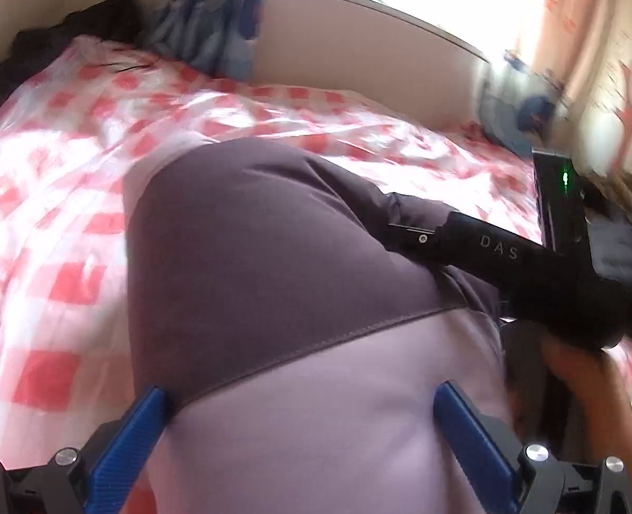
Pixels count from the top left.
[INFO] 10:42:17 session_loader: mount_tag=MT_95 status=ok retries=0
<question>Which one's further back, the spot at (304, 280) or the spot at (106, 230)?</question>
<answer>For the spot at (304, 280) versus the spot at (106, 230), the deeper object is the spot at (106, 230).</answer>
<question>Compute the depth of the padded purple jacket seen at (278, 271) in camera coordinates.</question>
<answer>The distance between the lens and the padded purple jacket seen at (278, 271) is 4.9 inches.</answer>
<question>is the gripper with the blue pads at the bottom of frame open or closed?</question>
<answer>Open</answer>
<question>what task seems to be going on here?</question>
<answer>Handling a padded fabric item, maybe folding it</answer>
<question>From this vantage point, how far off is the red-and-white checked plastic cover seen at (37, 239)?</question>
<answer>The range from the camera to the red-and-white checked plastic cover seen at (37, 239) is 10.8 inches.</answer>
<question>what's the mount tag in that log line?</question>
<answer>MT_95</answer>
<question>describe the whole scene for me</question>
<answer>A padded two-tone purple item, darker on top and lilac below, stands in front of a surface covered with shiny red-and-white checked material. A hand on the right is with a black device marked DAS, which reaches over to the item. Behind are a pale panel, patterned curtains and a bright window.</answer>
